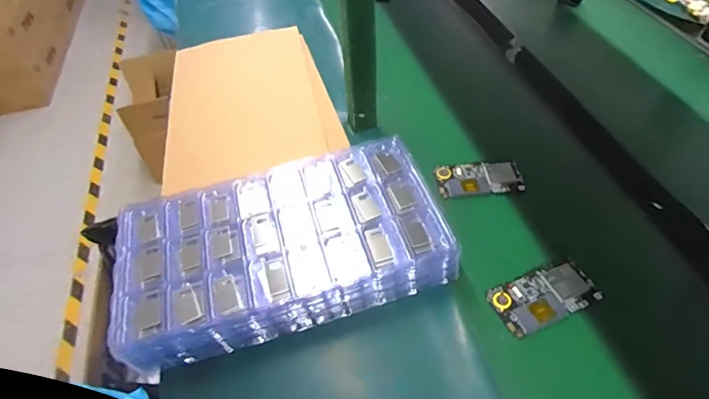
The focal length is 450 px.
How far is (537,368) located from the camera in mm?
609

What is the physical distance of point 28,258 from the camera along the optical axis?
5.010ft

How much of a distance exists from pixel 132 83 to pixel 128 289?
4.758 feet

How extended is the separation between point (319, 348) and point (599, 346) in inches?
14.02

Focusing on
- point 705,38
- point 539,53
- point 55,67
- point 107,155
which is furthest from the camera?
point 55,67

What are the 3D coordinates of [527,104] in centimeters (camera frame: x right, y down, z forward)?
(29.5, -16.2, 76.0)

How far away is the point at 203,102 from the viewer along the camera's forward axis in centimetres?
83.7

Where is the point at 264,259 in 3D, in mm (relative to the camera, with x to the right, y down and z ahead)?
(-106, 71, 526)

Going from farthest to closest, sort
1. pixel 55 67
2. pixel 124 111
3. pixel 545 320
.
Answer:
pixel 55 67 > pixel 124 111 > pixel 545 320

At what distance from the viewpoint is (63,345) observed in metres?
1.35

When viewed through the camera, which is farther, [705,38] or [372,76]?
[705,38]

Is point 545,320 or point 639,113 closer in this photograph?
point 545,320

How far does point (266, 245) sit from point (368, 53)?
300mm

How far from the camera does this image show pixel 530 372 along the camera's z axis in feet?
2.01

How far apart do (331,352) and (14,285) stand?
1442 mm

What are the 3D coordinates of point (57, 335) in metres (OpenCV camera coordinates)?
(-0.913, 0.419, 1.372)

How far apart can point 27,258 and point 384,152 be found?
1.50 meters

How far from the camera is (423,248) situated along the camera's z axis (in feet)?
1.68

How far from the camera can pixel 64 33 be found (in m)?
2.22

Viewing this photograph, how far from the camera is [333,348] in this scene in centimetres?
51.8

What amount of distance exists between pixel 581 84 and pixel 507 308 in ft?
2.16

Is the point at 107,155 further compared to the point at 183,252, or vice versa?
the point at 107,155

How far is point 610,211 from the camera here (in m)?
0.60
